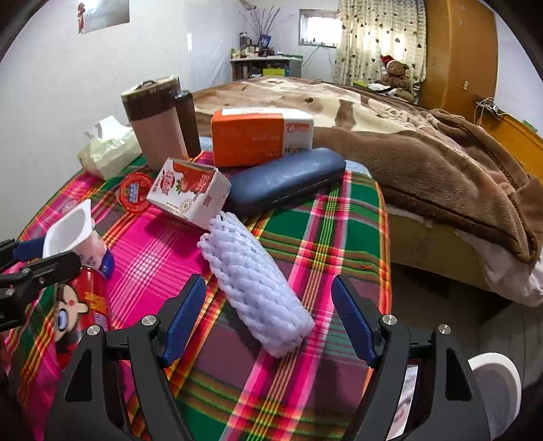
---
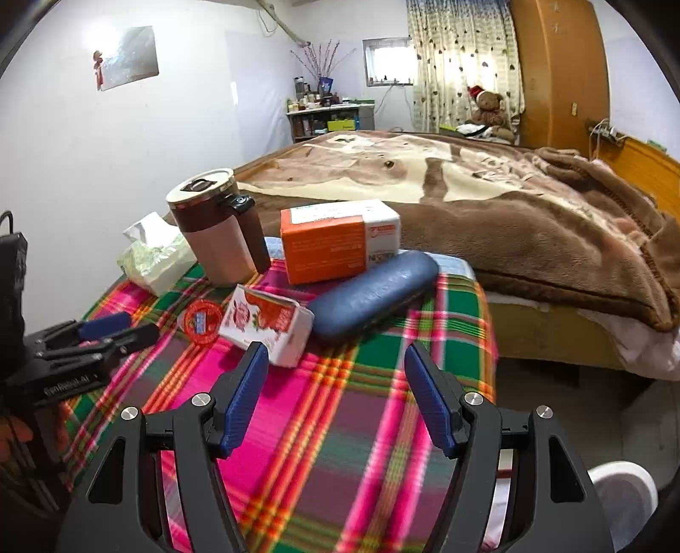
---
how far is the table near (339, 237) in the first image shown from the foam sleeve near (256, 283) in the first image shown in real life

It comes to 0.097 m.

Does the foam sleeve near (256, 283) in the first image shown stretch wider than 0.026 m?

Yes.

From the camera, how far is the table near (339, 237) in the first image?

Roughly 0.182 m.

